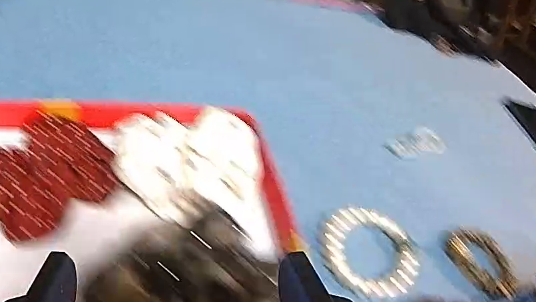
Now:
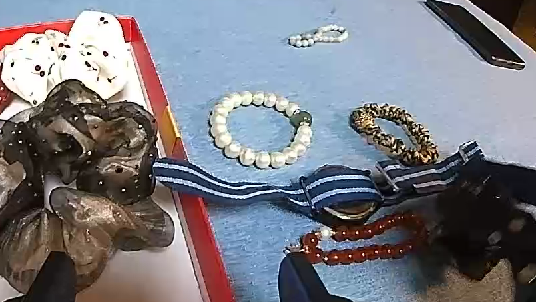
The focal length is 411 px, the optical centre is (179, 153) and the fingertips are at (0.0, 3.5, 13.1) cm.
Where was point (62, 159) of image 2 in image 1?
[209, 301]
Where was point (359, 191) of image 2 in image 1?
out of view
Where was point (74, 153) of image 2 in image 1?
[224, 299]
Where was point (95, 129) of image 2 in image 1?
[250, 278]
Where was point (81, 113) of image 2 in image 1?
[234, 257]
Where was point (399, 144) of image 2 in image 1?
[485, 273]
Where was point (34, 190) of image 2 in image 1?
out of view
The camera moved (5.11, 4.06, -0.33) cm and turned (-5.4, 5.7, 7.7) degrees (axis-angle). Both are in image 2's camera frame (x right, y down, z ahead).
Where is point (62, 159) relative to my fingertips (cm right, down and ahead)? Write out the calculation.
In image 1: (209, 301)
Lens distortion: small
With the camera's turn undone = (209, 301) rotated by (5.4, -5.7, -7.7) degrees = (184, 256)
Disparity in x = 184 - 62 = 122 px
Pixels from centre = 184 - 179 = 5 px
Depth = (focal length * move right - pixels from centre * move ahead) / disparity = (411 * 5.11 - 5 * (-0.33)) / 122 = (2100.21 - (-1.65)) / 122 = 2101.86 / 122 = 17.2 cm
Right of the camera = (x - centre x) * depth / focal length = (62 - 179) * 17.2 / 411 = -4.9 cm
Down from the camera = (y - centre y) * depth / focal length = (159 - 153) * 17.2 / 411 = 0.3 cm
From the fingertips = (right, down, depth) - fingertips = (-4.9, 0.3, 17.2) - (0.0, 3.5, 13.1) = (-4.9, -3.2, 4.1) cm
Between the fingers? no
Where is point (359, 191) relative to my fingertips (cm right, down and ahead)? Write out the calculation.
In image 1: out of view, so can't triangulate
Depth by eye ≈ 20.3 cm
Right of the camera ≈ 9.6 cm
Down from the camera ≈ 2.0 cm
From the fingertips = (right, down, depth) - fingertips = (9.6, 2.0, 20.3) - (0.0, 3.5, 13.1) = (9.6, -1.5, 7.2) cm
Between the fingers? no
